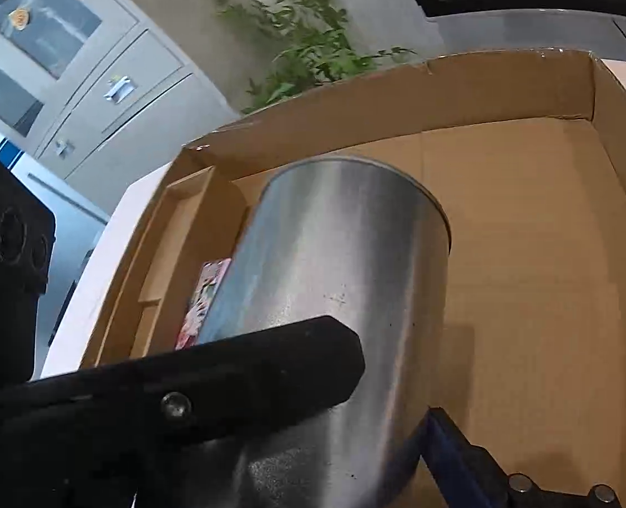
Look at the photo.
the spot at pixel (480, 74) depth: 10.0 inches.
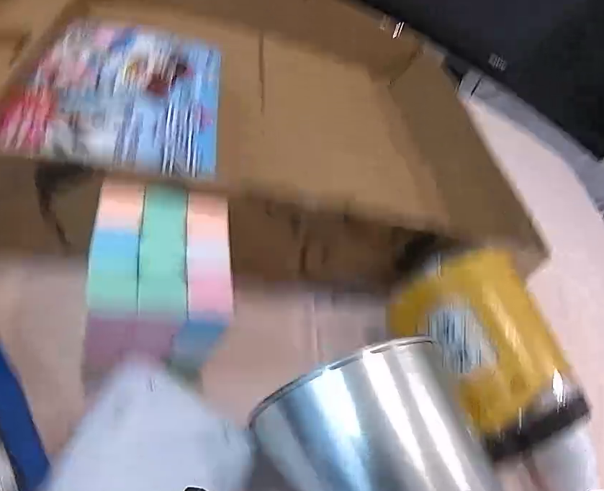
the spot at pixel (145, 50) depth: 10.3 inches.
